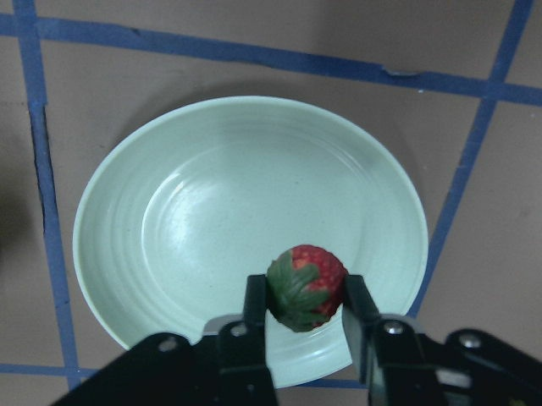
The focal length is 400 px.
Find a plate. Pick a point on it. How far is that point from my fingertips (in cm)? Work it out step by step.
Where the fingertips would meet: at (306, 297), depth ≈ 15.9 cm
Plate: at (212, 186), depth ≈ 21.9 cm
Forward = object depth − fingertip depth = 21.9 − 15.9 = 6.0 cm
Right of the fingertips ≈ -4.8 cm
Down from the fingertips ≈ -4.7 cm
Straight-line distance = √(forward² + right² + down²) = √(6.0² + (-4.8)² + (-4.7)²) = 9.0 cm
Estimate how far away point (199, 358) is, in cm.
10.4
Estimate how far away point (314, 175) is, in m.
0.220
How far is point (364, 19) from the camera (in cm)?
19.3
